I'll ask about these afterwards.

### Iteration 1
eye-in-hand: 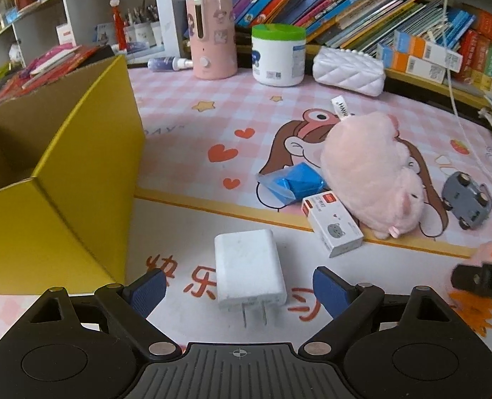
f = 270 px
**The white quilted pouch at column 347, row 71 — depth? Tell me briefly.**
About 374 mm from the camera.

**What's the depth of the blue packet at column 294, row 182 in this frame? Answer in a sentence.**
It's roughly 224 mm from the lens.

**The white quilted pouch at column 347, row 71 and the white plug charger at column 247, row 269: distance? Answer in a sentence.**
It comes to 368 mm.

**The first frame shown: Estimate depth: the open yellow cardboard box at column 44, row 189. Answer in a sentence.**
It's 101 mm away.


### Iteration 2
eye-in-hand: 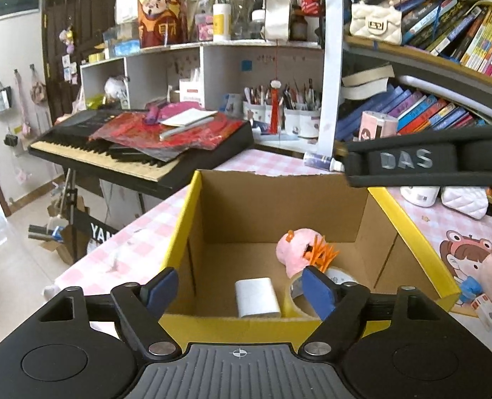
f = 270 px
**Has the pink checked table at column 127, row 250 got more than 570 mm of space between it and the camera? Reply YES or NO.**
NO

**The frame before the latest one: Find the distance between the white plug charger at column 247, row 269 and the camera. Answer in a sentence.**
The white plug charger at column 247, row 269 sits about 166 mm away.

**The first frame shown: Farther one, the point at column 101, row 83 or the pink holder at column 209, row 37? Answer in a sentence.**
The pink holder at column 209, row 37 is farther.

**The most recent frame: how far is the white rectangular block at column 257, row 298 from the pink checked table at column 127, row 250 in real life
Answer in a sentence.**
The distance is about 215 mm.

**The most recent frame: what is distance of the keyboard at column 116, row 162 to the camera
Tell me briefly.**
Somewhere near 622 mm.

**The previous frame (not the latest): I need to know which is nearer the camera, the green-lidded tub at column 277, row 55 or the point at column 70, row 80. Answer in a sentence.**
That would be the point at column 70, row 80.

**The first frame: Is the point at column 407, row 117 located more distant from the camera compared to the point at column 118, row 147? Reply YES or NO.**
YES

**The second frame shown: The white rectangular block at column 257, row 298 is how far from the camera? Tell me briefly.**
Roughly 268 mm from the viewpoint.

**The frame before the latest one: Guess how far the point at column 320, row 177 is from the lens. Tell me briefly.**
229 mm.

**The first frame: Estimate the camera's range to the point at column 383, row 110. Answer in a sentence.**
It's 370 mm away.

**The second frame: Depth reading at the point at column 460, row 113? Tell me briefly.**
Roughly 488 mm.

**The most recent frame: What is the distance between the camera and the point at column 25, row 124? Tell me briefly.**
Roughly 1594 mm.

